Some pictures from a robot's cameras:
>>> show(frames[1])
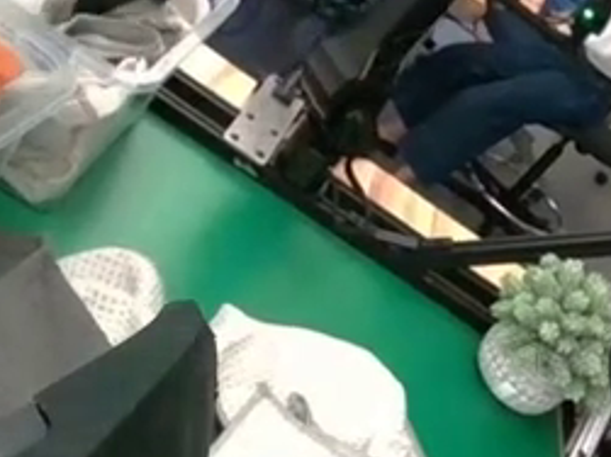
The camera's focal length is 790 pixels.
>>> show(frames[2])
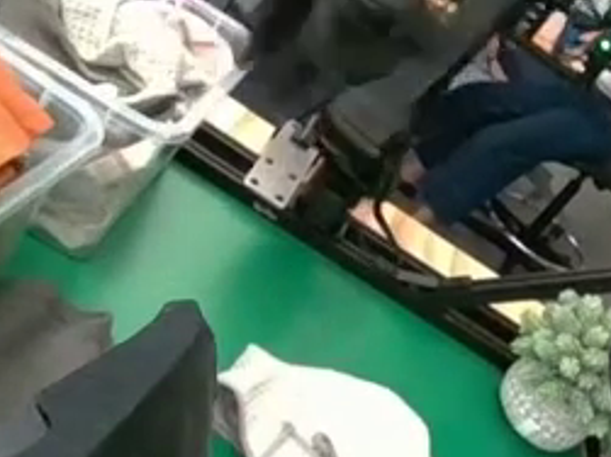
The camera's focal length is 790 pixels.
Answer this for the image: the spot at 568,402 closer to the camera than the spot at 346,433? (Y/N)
N
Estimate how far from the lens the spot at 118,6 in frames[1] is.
around 0.565 metres
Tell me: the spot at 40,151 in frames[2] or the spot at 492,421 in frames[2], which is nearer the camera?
the spot at 40,151 in frames[2]
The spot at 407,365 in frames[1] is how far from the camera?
around 0.764 metres
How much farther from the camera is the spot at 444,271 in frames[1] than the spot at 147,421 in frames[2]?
0.782 metres
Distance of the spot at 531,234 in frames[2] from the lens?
around 3.080 metres
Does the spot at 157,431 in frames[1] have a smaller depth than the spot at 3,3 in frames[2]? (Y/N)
Y
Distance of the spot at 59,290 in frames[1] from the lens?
around 0.539 metres
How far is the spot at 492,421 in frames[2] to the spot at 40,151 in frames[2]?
around 0.531 metres
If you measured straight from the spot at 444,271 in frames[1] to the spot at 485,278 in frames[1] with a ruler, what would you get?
around 0.048 metres
